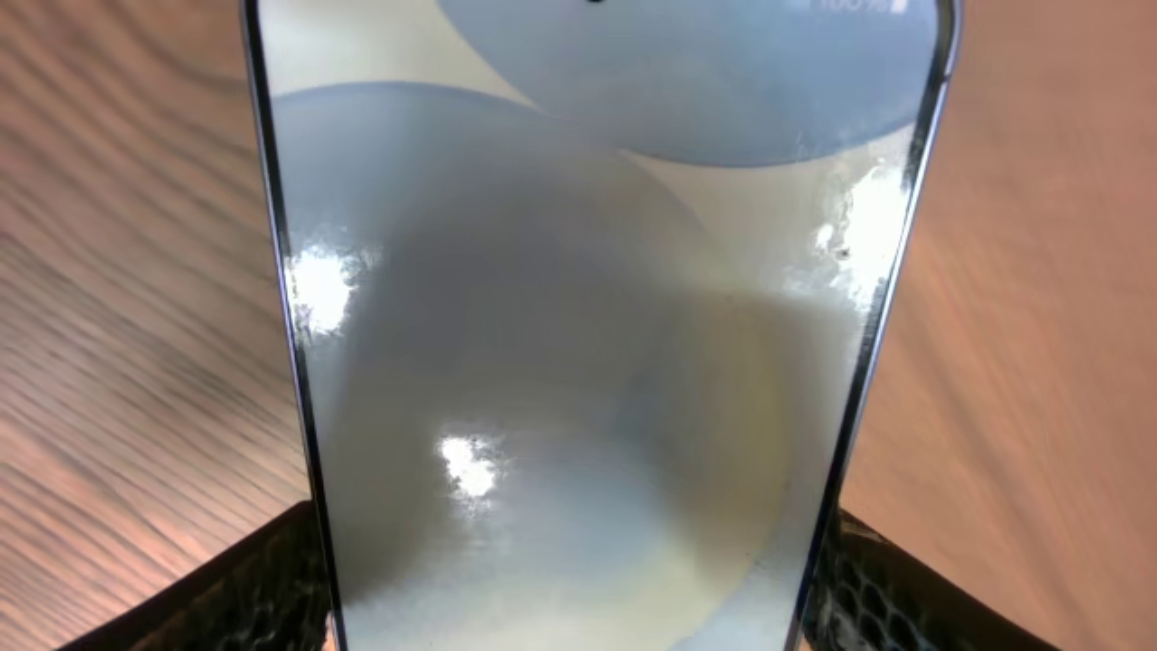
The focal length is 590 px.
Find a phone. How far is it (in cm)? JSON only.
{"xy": [592, 183], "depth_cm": 6.7}
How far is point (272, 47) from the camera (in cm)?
6.4
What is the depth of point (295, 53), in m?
0.064
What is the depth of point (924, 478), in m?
0.195
